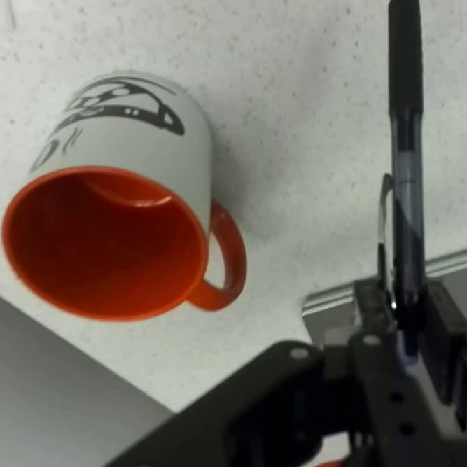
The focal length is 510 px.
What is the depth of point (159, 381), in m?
0.423
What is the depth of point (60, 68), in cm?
26.0
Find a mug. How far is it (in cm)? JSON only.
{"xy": [113, 212], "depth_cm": 29.5}
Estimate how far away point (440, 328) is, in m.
0.141
